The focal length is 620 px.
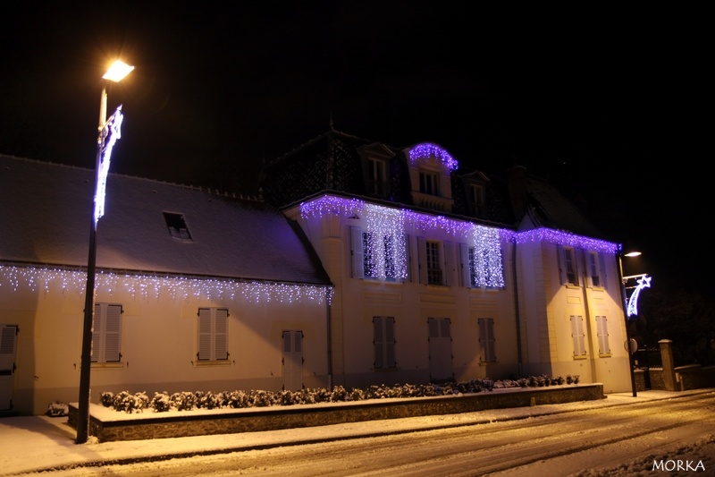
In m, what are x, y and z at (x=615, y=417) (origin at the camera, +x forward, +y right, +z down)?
(18.34, 7.68, 5.32)

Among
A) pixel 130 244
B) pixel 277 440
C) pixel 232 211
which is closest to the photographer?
pixel 277 440

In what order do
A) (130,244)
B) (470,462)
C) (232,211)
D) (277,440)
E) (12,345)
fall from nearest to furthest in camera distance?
(470,462), (277,440), (12,345), (130,244), (232,211)

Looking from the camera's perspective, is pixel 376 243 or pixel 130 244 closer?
pixel 130 244

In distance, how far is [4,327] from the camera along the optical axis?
15633mm

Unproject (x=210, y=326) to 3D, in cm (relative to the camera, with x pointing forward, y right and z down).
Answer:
(1916, -457, 272)

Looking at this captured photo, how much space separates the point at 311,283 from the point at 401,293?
451 centimetres

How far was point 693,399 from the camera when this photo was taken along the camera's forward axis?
25109 millimetres

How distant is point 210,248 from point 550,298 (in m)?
16.0

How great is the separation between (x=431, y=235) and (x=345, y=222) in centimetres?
450

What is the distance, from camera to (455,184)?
92.4ft

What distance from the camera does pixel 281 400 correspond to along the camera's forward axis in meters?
15.6

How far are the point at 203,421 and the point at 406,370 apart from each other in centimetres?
1165

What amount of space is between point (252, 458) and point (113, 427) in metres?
2.97

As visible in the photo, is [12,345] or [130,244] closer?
[12,345]

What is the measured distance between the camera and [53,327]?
16.3 m

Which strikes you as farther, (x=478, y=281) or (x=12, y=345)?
(x=478, y=281)

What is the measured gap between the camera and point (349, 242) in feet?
75.6

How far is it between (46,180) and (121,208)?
2.33m

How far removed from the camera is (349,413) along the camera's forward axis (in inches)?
630

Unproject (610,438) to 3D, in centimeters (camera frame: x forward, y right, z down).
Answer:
(1347, 554, 438)

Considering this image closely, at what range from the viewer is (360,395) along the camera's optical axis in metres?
17.2

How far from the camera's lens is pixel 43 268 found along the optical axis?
16125 millimetres
